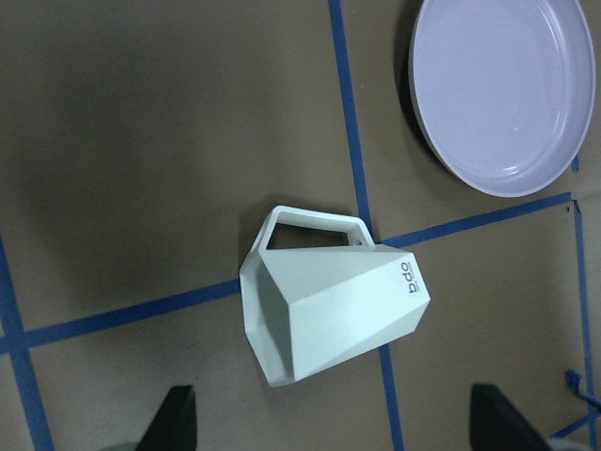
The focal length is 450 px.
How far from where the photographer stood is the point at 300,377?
24.4 cm

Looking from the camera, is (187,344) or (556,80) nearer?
(187,344)

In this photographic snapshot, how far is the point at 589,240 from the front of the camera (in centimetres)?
44.7

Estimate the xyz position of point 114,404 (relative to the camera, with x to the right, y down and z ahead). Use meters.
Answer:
(-0.115, 0.111, 0.276)

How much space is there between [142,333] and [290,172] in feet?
0.47

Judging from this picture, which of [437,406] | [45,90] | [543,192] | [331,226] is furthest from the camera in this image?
[543,192]

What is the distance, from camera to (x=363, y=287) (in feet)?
0.87

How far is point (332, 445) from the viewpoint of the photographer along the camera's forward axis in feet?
1.12

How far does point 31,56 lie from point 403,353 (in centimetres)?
32.6

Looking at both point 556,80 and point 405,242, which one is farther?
point 556,80

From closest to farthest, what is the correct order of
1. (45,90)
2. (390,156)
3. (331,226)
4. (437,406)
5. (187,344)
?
(45,90), (187,344), (331,226), (390,156), (437,406)

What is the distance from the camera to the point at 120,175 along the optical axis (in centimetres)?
26.9

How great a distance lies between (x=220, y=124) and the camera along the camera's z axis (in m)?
0.29

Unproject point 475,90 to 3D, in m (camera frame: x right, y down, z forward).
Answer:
(0.143, -0.110, 0.366)

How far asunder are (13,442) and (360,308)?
0.21 meters

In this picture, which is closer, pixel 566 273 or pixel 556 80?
pixel 556 80

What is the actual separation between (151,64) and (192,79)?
0.03 meters

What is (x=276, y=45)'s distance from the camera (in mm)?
302

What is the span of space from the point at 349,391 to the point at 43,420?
207mm

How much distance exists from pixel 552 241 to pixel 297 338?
0.31m

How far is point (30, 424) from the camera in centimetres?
25.8

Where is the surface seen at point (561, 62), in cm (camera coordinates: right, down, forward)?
(23.4, -14.6, 39.9)

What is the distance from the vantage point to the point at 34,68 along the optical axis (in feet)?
0.81
